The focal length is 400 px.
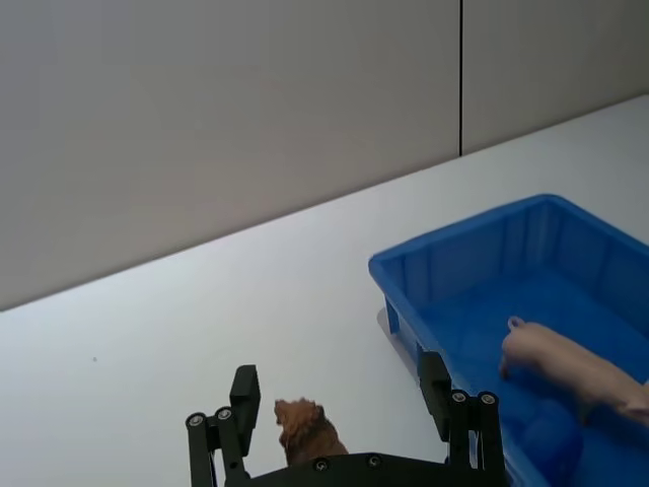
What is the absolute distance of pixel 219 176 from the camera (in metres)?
0.478

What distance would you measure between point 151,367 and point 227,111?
276 millimetres

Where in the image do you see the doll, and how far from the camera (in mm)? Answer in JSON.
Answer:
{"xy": [309, 431], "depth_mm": 212}

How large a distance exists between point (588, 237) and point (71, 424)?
439mm

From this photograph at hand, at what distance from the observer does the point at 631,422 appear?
0.246 meters

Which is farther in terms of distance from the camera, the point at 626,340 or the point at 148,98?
the point at 148,98

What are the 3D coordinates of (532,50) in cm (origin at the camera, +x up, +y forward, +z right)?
(25.3, 53.5, 27.9)

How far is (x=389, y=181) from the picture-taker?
0.545 m

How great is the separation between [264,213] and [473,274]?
27.8cm

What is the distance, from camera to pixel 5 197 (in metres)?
0.410

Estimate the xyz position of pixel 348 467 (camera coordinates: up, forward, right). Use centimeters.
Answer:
(-6.7, 11.6, 0.6)

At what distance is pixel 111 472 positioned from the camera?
28.5 centimetres

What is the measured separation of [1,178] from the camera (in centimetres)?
39.9

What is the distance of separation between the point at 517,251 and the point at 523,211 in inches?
1.60

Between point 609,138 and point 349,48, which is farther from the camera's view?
point 609,138

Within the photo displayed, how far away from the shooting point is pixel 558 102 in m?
0.595

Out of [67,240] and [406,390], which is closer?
[406,390]

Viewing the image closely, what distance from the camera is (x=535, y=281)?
13.92 inches
